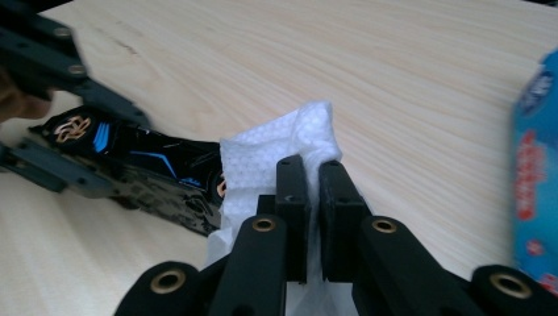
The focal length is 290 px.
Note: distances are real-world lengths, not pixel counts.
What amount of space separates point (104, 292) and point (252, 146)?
117 mm

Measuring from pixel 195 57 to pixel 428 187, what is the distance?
23.8 centimetres

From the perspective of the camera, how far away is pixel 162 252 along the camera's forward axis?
0.163 meters

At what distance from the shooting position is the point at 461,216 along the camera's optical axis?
0.535 feet

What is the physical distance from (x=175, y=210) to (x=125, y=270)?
4.8cm

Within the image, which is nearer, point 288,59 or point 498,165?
point 498,165

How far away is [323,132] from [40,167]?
0.404 ft

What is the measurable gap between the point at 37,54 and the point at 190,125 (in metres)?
0.102

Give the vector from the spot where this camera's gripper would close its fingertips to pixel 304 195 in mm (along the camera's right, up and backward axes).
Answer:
(-2, -2, 35)

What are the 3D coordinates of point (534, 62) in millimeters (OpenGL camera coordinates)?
(220, 82, -243)

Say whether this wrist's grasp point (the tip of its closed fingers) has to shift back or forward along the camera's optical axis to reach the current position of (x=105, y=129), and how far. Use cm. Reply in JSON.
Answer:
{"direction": "forward", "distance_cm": 2.0}

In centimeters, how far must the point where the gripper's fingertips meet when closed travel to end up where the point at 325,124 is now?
2.4

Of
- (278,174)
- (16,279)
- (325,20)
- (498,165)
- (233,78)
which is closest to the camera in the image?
(278,174)

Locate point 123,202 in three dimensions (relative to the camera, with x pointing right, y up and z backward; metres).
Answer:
(-0.100, -0.028, -0.184)

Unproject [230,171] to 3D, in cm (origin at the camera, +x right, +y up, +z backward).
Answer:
(-1.8, -0.5, -11.2)

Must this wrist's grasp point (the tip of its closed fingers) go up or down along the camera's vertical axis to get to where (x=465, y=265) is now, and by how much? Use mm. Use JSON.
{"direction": "down", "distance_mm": 47}

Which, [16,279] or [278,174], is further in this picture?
[16,279]

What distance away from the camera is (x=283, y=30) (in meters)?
0.304

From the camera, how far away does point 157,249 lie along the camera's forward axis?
164mm

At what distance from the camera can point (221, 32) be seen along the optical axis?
312mm

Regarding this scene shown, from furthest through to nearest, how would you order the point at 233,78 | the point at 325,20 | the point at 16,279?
1. the point at 325,20
2. the point at 233,78
3. the point at 16,279

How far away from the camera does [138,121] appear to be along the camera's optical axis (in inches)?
5.44

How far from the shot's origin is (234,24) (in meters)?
0.321

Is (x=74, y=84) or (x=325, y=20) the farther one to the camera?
(x=325, y=20)

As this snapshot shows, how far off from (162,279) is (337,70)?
0.777 feet

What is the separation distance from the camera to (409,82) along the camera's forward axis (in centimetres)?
23.8

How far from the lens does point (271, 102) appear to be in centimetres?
23.5
